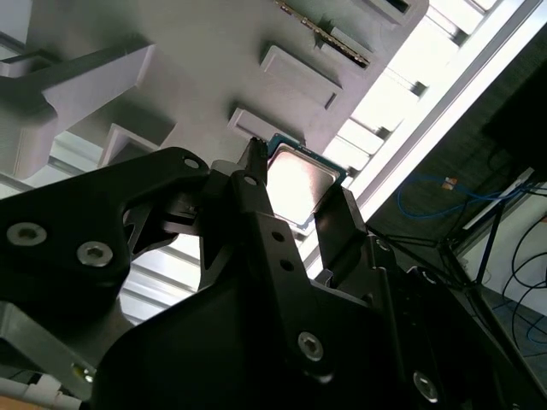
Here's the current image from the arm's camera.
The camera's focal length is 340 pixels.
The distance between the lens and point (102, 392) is 5.1 cm.
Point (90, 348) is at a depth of 6.2 cm.
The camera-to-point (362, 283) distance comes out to 10.7 cm.
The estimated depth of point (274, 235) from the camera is 9.2 cm.
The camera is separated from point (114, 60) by 18.0 cm.
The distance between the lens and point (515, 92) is 107.1 cm.
